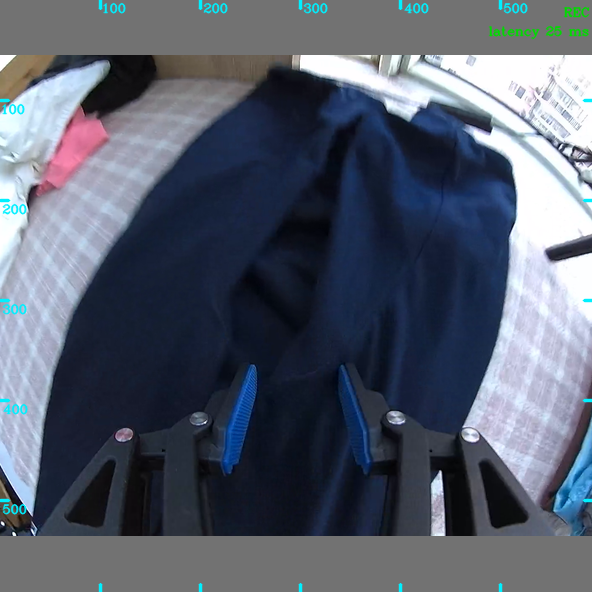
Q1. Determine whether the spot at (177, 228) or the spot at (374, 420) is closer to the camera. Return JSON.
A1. {"answer": "spot at (374, 420)"}

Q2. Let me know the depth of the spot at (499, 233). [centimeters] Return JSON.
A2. {"answer_cm": 13.9}

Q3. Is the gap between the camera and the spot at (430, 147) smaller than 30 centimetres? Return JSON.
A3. {"answer": true}

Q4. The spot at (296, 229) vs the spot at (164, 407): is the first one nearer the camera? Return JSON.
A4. {"answer": false}

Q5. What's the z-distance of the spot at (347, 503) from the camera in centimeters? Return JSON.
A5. {"answer_cm": 10.4}

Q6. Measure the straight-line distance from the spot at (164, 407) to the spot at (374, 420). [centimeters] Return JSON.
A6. {"answer_cm": 10.7}

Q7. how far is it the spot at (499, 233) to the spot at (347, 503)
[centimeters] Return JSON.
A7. {"answer_cm": 19.9}

